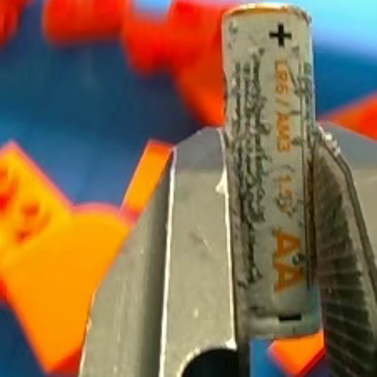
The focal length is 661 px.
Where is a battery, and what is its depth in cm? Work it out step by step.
Location: (269, 169)
Endpoints: (269, 4), (271, 337)
Size in pixels = √((271 - 269)² + (337 - 4)²) = 333 px
Physical size ≈ 4.7 cm
Distance = focal length · physical size / size in pixels = 661 · 4.7 / 333 = 9.3 cm
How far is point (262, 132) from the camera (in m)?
0.092
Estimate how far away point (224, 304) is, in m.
0.061
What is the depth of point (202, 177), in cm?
7.9
